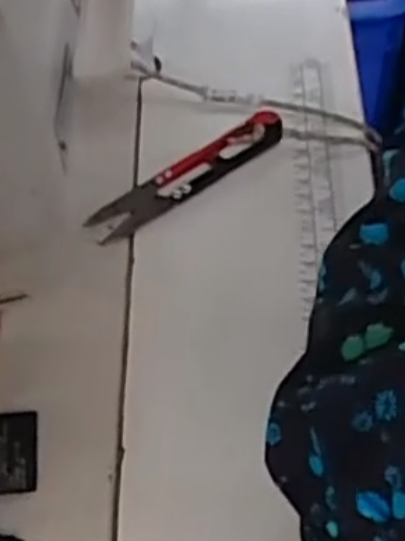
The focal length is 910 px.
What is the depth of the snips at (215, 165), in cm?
43.2
